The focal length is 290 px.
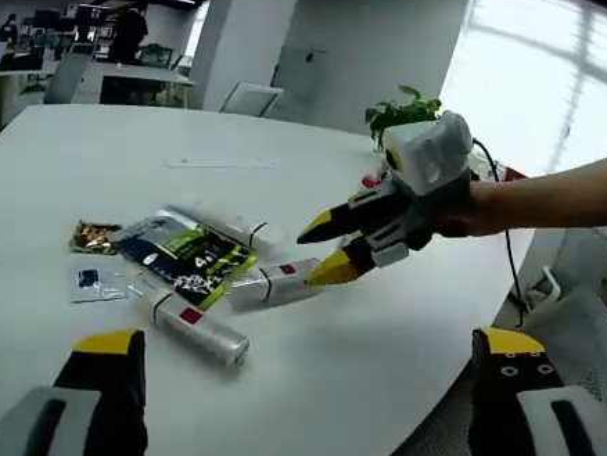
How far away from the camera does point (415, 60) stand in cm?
235.9

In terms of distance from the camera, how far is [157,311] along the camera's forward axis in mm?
224

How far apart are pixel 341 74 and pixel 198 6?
4.695 m

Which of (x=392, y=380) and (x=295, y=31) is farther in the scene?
(x=295, y=31)

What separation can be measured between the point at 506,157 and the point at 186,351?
2600 mm

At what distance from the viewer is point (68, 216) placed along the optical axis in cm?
30.6

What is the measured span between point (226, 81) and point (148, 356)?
2.976 m

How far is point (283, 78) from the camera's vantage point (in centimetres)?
364.9

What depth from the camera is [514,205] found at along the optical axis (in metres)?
0.240

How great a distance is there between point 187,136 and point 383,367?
2.404 feet

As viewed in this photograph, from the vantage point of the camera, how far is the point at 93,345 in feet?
0.245

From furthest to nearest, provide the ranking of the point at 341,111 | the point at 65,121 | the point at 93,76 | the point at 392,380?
the point at 341,111
the point at 93,76
the point at 65,121
the point at 392,380

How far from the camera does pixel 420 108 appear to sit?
101.2 cm

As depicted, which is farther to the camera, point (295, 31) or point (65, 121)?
point (295, 31)

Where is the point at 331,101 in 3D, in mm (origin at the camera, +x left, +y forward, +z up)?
(-326, 3157, 1453)

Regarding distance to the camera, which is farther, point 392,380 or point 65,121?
point 65,121

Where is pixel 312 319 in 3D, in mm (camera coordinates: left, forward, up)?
(-9, 309, -100)

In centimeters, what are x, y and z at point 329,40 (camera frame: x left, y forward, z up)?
(-30.6, 304.8, 227.5)

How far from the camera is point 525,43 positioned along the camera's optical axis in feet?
5.188

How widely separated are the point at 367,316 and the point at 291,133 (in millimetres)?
949

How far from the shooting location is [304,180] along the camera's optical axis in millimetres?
688

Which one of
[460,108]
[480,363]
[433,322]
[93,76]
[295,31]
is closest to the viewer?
[480,363]

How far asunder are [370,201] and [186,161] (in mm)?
444
